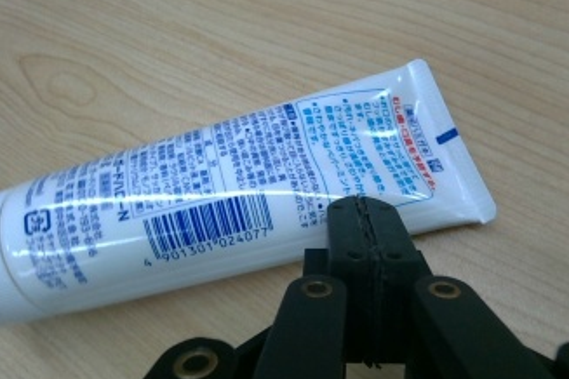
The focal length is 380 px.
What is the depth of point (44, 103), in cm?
15.4
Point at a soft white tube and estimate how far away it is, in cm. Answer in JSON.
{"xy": [195, 207], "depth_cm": 11.1}
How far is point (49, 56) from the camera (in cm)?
16.1
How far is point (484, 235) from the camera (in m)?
0.12
